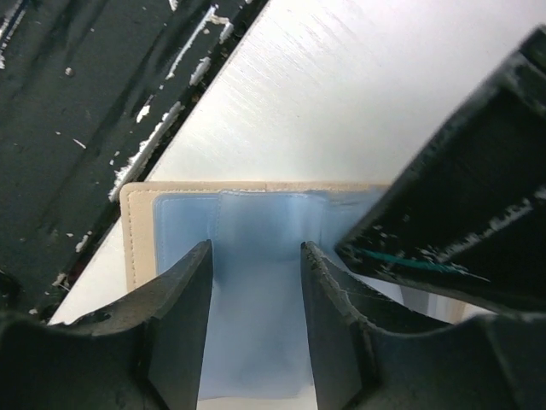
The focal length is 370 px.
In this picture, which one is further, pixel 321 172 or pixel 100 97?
pixel 321 172

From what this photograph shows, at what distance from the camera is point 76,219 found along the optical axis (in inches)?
5.69

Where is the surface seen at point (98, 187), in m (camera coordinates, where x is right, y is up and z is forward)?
(-0.069, 0.007, 0.143)

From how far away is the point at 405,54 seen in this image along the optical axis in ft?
0.487

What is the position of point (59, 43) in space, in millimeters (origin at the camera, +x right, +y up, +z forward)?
(-75, 57, 126)

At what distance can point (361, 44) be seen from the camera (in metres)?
0.145

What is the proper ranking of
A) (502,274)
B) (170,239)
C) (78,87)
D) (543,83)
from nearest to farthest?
(543,83), (502,274), (78,87), (170,239)

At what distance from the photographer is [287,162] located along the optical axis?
15.3 cm

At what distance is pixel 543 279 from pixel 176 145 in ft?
0.405

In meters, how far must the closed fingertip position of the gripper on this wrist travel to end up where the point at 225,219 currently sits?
0.017

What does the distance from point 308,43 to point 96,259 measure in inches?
4.80

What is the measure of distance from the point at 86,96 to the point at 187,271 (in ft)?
0.256

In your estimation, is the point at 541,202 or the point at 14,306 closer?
the point at 541,202

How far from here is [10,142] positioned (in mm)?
132

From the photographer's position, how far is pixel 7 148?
0.132 metres

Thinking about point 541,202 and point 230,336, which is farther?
point 230,336

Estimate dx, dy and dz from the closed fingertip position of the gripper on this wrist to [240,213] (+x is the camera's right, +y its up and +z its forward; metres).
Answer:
(-0.007, 0.014, 0.002)

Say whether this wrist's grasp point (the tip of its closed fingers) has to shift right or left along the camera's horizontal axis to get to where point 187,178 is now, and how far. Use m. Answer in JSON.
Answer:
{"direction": "left", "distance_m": 0.028}

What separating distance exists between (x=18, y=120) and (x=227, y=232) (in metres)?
0.088

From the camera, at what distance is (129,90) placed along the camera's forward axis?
0.442ft

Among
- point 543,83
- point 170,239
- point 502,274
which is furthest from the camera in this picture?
point 170,239

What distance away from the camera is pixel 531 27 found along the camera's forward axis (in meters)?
0.154

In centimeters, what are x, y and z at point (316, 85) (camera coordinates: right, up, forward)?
(1.7, 4.7, 14.6)

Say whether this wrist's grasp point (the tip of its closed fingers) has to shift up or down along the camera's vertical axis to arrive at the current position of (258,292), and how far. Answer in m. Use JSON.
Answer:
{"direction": "down", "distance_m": 0.021}

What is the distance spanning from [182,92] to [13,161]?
6.9 centimetres

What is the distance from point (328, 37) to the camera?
0.466 ft

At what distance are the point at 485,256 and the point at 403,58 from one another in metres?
0.089
